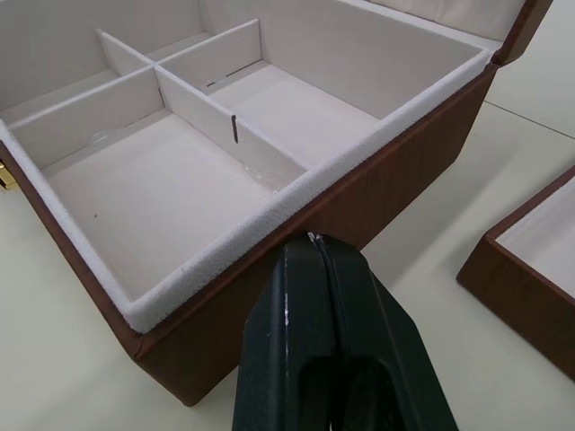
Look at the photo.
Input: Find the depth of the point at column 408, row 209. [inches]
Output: The point at column 408, row 209 sits 6.4in from the camera.
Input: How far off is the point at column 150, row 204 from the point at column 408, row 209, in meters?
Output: The distance from the point at column 408, row 209 to the point at column 150, row 204 is 0.120m.
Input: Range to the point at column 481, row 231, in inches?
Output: The point at column 481, row 231 appears at a camera distance of 6.0in.
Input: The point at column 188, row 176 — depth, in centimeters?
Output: The distance from the camera to the point at column 188, row 176 is 17.2cm.
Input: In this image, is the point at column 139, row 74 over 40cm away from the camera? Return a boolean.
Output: False
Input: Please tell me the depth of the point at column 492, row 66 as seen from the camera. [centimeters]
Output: From where the picture was taken, the point at column 492, row 66 is about 14.3cm away.
